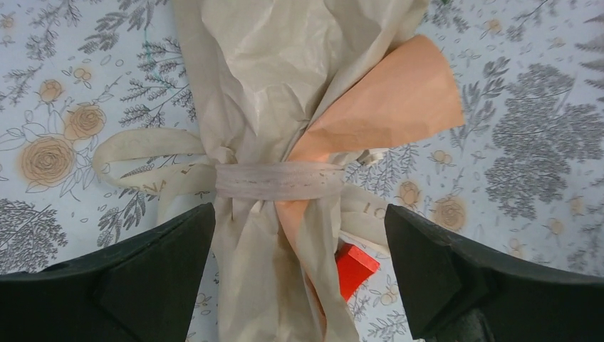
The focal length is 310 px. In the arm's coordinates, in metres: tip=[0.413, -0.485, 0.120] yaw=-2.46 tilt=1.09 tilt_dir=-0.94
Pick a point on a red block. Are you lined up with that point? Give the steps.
Red block: pixel (357, 265)
Spot straight below the gripper: (295, 216)
Offset right in the picture ≈ 0.051 m
Offset up in the picture ≈ -0.031 m
Picture right, in the arm's axes = (cos(yaw), sin(yaw)) = (cos(-2.46), sin(-2.46)) = (-0.777, -0.630)
Picture up, in the arm's axes = (-sin(yaw), cos(yaw)) = (0.630, -0.777)
Move = offset right × picture right + offset up × picture up = 0.051 × (-0.777, -0.630) + (-0.031) × (0.630, -0.777) = (-0.059, -0.008) m
Target = tip + move = (0.413, -0.485) + (-0.059, -0.008) = (0.354, -0.493) m
Length of the move = √((-0.059)² + (-0.008)²) = 0.060 m
Lined up (within 0.02 m)? 0.060 ≥ 0.02, so no
